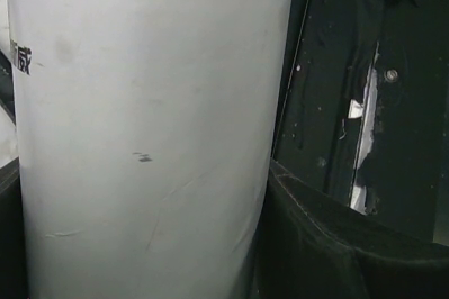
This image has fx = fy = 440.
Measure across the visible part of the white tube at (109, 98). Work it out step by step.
Actual size ≈ 5.5 cm
Edge pixels: (16, 98), (276, 98)
Size in pixels = 276 − 16 = 260 px
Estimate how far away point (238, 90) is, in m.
0.08
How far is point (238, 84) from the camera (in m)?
0.08
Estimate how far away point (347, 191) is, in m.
0.33
